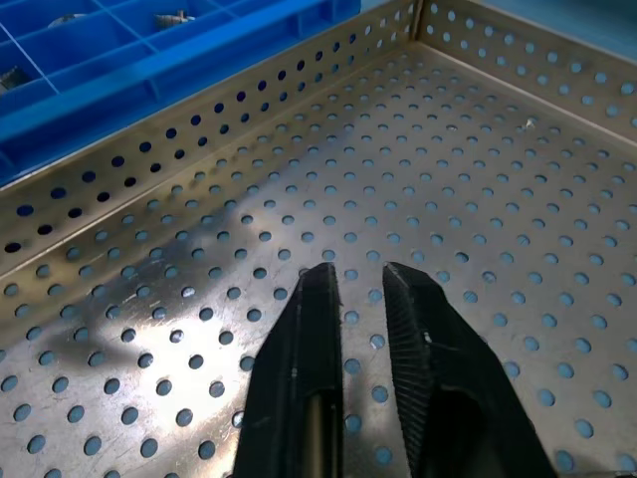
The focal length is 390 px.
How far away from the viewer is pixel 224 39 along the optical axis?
7.87 inches

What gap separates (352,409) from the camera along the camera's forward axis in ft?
0.487

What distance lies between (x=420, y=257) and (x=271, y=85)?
0.132m

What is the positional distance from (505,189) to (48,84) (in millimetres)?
267

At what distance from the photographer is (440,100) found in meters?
0.261

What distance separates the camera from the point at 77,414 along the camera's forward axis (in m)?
0.151

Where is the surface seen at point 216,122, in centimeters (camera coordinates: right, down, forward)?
(-5.4, -6.5, 21.9)

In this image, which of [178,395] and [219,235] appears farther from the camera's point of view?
[219,235]

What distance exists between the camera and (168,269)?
18.8 centimetres

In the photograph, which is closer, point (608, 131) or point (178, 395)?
point (178, 395)

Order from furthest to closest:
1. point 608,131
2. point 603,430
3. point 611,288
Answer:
point 608,131 > point 611,288 > point 603,430

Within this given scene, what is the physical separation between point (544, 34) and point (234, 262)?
235 millimetres

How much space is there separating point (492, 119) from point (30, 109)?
254mm

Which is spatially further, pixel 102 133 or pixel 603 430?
pixel 102 133

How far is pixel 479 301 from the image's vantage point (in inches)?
6.93

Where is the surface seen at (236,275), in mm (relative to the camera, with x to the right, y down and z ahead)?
(-36, 17, 186)

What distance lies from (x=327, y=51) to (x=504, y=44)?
0.122 m

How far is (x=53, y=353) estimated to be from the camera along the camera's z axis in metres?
0.165

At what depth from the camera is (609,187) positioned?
21.5 cm

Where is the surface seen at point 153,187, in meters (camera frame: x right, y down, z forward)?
(-0.088, -0.028, 0.216)

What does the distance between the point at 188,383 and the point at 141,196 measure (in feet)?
0.354

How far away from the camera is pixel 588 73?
23.6 cm

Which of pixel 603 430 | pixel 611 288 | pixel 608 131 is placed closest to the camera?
pixel 603 430
